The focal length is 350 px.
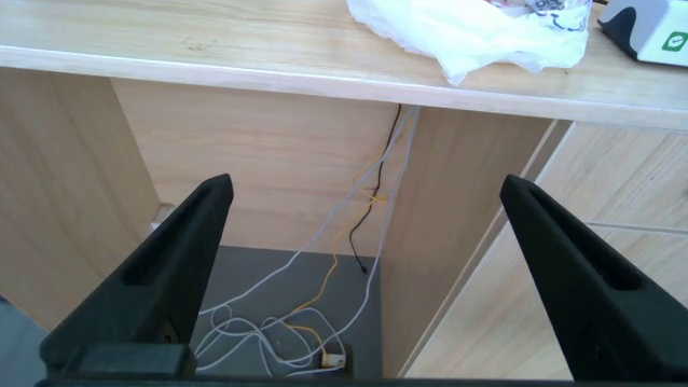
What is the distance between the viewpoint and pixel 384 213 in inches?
44.36

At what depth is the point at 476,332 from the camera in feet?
2.054

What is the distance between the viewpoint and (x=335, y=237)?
123.7cm

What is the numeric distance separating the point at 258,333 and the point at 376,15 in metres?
1.012

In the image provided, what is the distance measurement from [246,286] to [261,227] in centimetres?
20.0

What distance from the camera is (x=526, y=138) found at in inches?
15.28

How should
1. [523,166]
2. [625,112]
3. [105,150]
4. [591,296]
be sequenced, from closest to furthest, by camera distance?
[591,296] → [625,112] → [523,166] → [105,150]

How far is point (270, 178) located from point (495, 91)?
2.759ft

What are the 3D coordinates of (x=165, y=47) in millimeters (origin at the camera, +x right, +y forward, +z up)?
(-146, 297, 119)

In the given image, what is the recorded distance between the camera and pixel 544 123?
357 millimetres

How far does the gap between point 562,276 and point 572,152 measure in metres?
0.282

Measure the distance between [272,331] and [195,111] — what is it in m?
0.684

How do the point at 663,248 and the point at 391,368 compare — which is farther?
the point at 391,368

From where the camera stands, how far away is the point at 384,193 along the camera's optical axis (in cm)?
106.5

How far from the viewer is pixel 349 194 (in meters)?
1.084

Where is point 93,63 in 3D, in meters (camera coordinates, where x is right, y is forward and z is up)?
(-0.191, 0.277, 0.100)

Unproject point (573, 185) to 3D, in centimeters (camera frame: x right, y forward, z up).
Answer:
(22.9, 36.0, 0.8)

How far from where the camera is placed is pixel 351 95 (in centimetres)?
28.7

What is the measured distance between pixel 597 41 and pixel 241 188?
3.037 feet

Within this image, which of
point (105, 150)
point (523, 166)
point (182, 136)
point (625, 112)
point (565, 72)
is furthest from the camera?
point (182, 136)

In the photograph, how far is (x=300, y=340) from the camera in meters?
1.102

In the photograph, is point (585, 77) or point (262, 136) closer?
point (585, 77)

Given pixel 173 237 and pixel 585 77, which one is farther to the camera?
pixel 585 77
